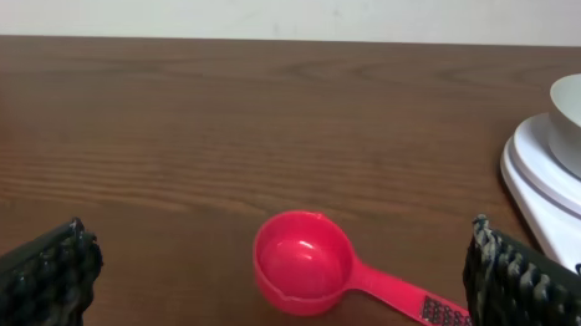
1. Suppose a robot must pull the white scale at (562,199), not push it, so it ends up further off-centre in the image. Which side of the white scale at (562,199) should the gripper hold, right or left?
A. right B. left
A
2. Which side edge of the image is the white scale at (562,199) not close to, right or left?
A. left B. right
A
